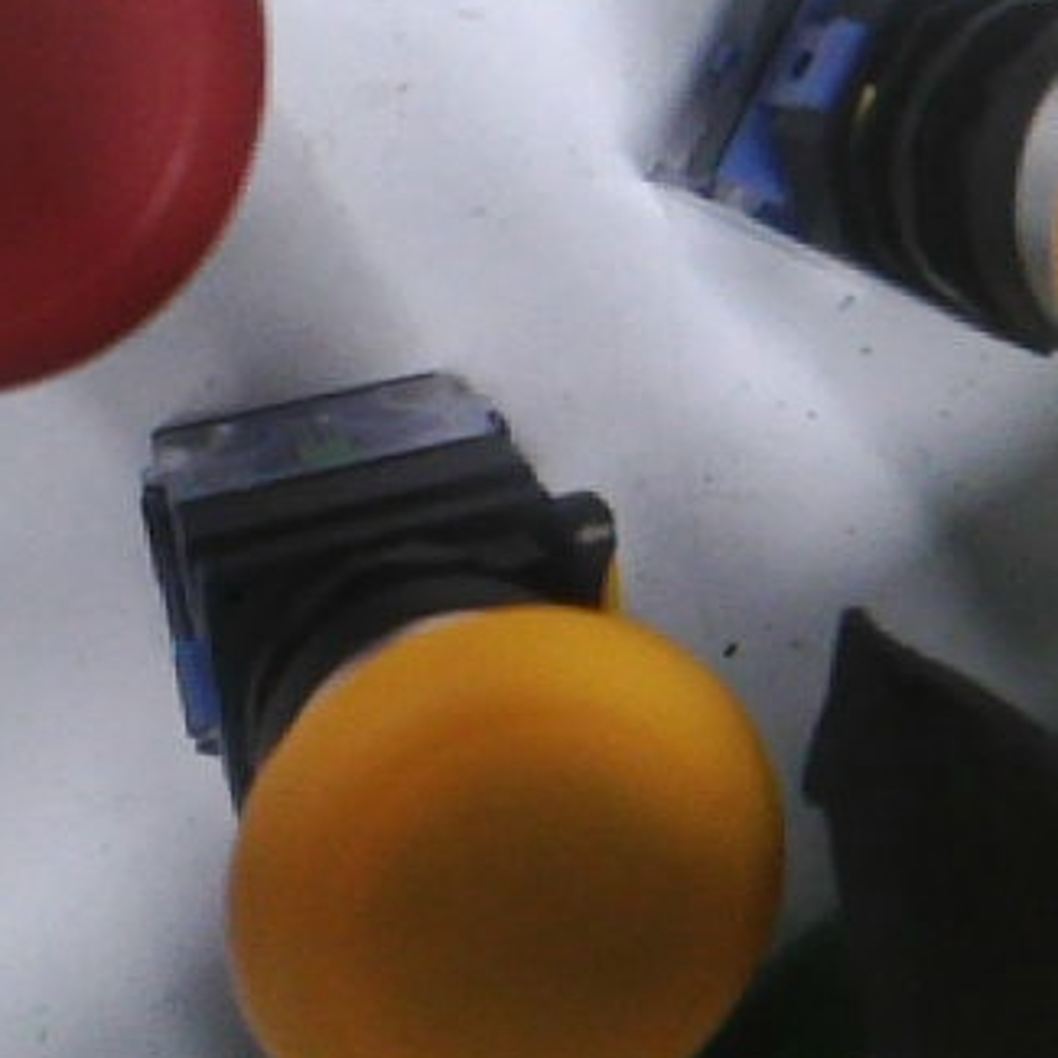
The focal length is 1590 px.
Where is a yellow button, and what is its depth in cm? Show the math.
Pixel: (506, 870)
Edges: (232, 877), (779, 877)
Size in pixels = 779 - 232 = 547 px
Real size ~ 3.8 cm
Depth = focal length * real size / size in pixels = 1590 * 3.8 / 547 = 11.0 cm
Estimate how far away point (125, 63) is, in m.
0.087
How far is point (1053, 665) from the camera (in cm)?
20.3
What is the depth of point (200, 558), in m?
0.141
